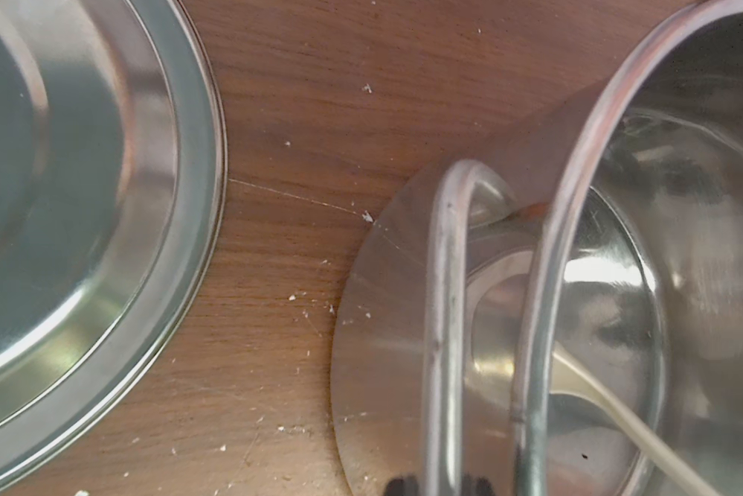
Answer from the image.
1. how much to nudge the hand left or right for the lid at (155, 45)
Left: 12.8cm.
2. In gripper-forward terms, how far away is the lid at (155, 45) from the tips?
16.9cm.
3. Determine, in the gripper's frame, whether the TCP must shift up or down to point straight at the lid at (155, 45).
Up.
